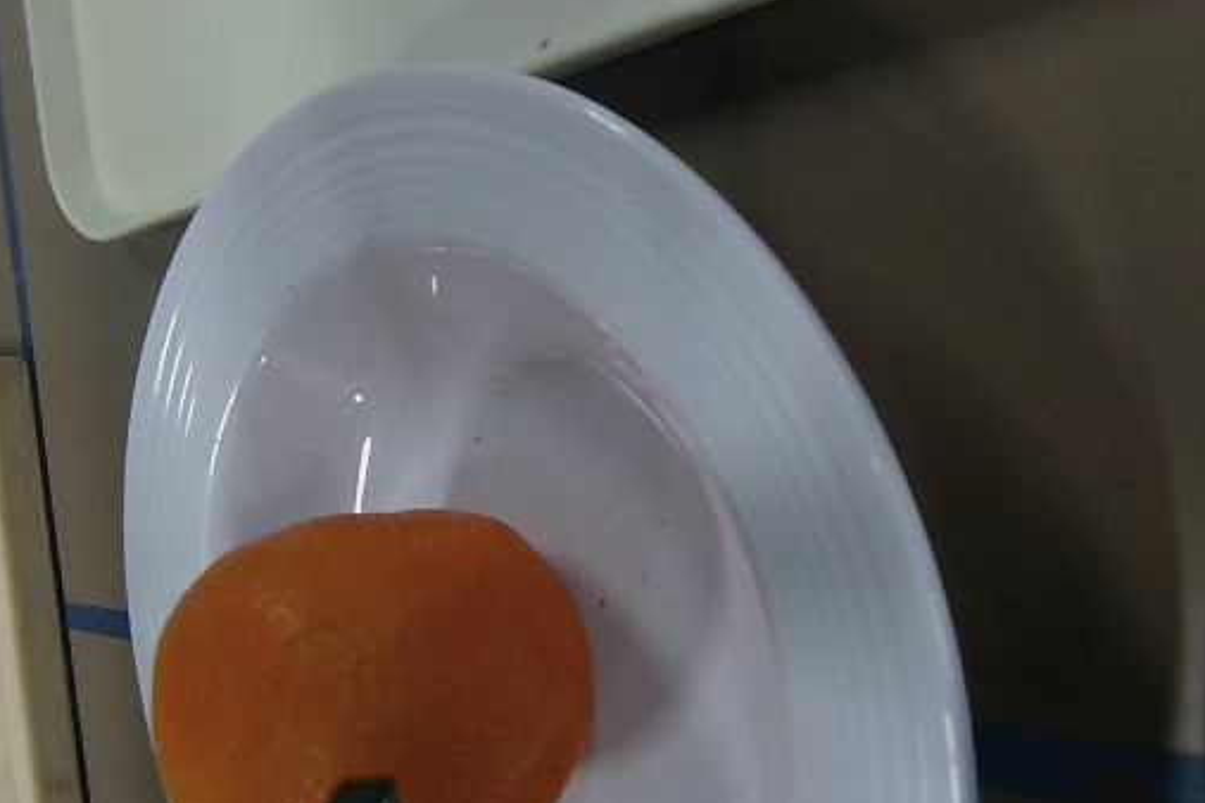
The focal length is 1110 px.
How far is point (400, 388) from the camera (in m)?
0.235
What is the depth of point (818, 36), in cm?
17.8
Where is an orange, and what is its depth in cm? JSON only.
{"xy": [371, 697], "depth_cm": 16.9}
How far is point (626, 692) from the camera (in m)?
0.212
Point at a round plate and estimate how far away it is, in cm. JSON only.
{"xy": [833, 545], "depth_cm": 14.9}
